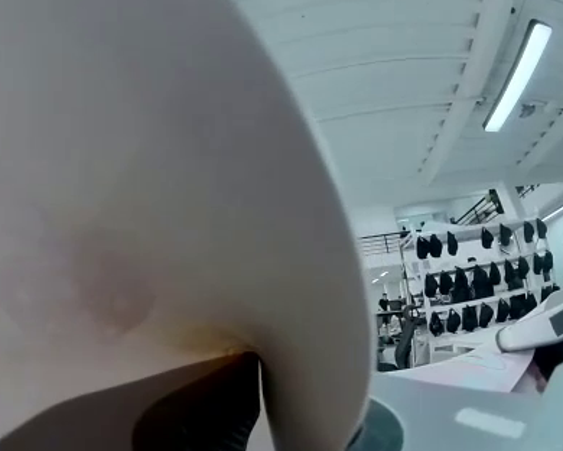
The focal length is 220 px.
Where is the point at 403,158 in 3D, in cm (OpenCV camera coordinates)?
(157.8, -88.0, 264.3)

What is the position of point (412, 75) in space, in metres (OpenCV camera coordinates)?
(1.148, -1.307, 1.596)

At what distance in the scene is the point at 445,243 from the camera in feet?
7.16

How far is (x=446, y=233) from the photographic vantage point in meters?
2.21

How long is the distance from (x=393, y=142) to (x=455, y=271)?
1.58 m

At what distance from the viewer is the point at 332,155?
2.57 m

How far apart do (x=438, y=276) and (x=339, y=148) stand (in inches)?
69.86

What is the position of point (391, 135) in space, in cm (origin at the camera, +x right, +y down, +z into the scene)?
(124.0, -101.8, 228.2)

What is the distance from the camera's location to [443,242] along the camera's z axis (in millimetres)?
2190

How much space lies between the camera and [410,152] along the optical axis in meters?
2.55

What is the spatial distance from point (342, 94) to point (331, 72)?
259 mm

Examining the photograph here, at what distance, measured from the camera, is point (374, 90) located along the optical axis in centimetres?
176.4

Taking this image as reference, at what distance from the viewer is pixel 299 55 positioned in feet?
4.80

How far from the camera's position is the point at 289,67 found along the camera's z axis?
154.6 cm

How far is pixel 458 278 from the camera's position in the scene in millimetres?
2009
